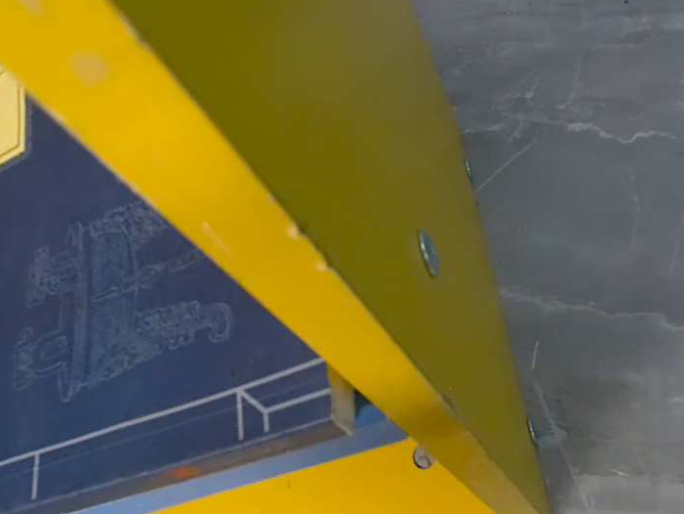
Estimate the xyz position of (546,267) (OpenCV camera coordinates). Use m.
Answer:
(0.091, 0.005, 0.287)

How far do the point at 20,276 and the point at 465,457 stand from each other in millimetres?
113

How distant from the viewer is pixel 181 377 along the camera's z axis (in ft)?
0.422

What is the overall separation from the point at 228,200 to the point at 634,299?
0.765ft

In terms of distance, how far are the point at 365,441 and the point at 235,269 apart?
64 millimetres

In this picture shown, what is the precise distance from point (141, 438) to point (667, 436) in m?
0.194

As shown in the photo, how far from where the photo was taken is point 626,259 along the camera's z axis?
272 millimetres

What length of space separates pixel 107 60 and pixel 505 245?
0.859 feet

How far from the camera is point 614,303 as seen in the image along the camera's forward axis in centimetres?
26.6

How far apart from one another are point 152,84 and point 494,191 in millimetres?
274

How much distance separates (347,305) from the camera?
3.59 inches

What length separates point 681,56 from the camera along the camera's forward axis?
1.010 feet

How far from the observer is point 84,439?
13.3 centimetres

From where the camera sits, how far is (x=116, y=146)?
65 millimetres

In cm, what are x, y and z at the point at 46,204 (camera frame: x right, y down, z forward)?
(-7.1, -1.1, 16.6)

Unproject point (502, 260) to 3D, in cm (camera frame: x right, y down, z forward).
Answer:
(7.4, 0.2, 29.8)

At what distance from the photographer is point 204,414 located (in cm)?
12.3

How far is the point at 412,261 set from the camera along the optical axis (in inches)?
5.19
